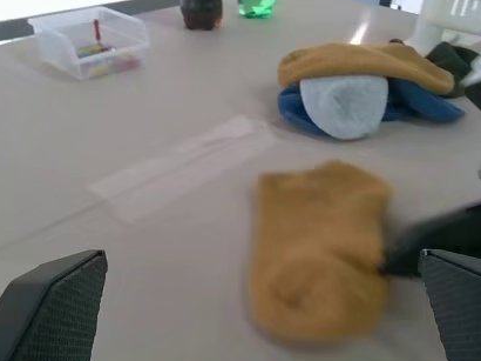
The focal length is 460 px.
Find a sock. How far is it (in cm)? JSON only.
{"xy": [318, 291], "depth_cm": 23.6}
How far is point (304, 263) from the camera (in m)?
0.247
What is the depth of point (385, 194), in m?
0.300
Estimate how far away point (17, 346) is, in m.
0.064
